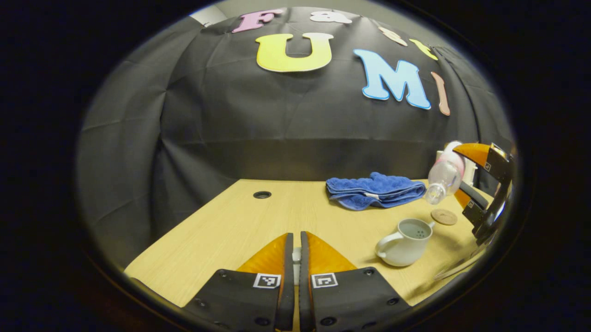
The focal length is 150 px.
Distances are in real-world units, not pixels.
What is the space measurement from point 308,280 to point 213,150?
0.645 meters

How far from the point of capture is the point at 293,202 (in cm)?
42.1

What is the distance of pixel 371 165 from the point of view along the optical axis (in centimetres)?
55.3

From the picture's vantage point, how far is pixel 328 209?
0.377 m

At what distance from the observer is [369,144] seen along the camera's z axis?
1.730 feet

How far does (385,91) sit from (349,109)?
0.674 ft

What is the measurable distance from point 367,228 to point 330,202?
16.5 centimetres

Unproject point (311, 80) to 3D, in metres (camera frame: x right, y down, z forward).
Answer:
(0.059, -0.392, 0.475)

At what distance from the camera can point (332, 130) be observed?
0.523 meters

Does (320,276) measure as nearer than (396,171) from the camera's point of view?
Yes

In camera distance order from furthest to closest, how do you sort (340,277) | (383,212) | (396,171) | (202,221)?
(396,171), (383,212), (202,221), (340,277)

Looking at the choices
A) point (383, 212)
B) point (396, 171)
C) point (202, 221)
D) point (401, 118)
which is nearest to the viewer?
point (202, 221)

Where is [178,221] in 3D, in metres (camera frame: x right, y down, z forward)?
(-0.695, 0.353, 0.611)

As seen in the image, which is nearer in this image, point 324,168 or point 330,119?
point 330,119

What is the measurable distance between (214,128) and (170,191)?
1.520 feet

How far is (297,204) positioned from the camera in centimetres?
41.1

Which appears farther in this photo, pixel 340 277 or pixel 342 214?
pixel 342 214

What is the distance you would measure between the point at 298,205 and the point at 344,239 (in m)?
0.183

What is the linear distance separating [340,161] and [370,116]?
0.242 metres

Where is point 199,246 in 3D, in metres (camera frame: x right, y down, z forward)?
(-0.174, 0.159, 0.189)

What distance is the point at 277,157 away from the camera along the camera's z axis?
22.41 inches

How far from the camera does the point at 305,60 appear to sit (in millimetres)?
433

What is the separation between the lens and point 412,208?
12.66 inches
